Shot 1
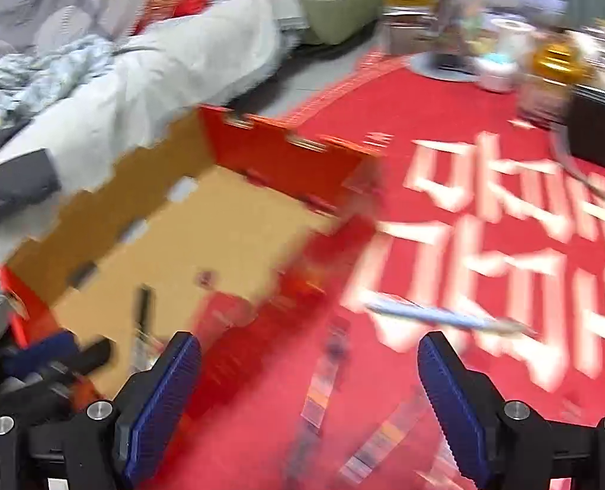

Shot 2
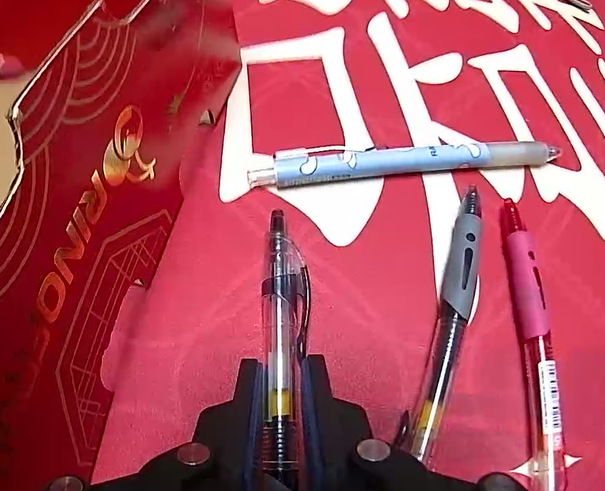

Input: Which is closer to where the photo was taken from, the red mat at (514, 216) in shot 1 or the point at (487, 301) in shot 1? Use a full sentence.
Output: Of the red mat at (514, 216) in shot 1 and the point at (487, 301) in shot 1, nearest the camera position is the point at (487, 301) in shot 1.
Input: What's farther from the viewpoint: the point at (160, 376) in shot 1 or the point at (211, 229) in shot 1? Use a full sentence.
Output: Measured from the camera, the farther of the point at (160, 376) in shot 1 and the point at (211, 229) in shot 1 is the point at (211, 229) in shot 1.
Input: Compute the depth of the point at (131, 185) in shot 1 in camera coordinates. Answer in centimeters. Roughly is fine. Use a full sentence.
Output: Seen from the camera, the point at (131, 185) in shot 1 lies at a depth of 37 cm.
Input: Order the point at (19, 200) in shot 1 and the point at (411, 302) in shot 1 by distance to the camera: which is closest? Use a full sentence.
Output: Looking at the point at (19, 200) in shot 1 and the point at (411, 302) in shot 1, the camera sits closer to the point at (411, 302) in shot 1.
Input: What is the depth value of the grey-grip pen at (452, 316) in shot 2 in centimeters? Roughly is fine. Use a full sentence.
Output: The grey-grip pen at (452, 316) in shot 2 is at a depth of 12 cm.
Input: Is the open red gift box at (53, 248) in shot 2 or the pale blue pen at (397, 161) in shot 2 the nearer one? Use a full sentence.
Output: Comparing the open red gift box at (53, 248) in shot 2 and the pale blue pen at (397, 161) in shot 2, the smaller distance from the camera belongs to the open red gift box.
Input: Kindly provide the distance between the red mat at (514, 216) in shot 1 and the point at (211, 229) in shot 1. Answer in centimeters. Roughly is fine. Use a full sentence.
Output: In the real scene, the red mat at (514, 216) in shot 1 and the point at (211, 229) in shot 1 are separated by 31 cm, point to point.
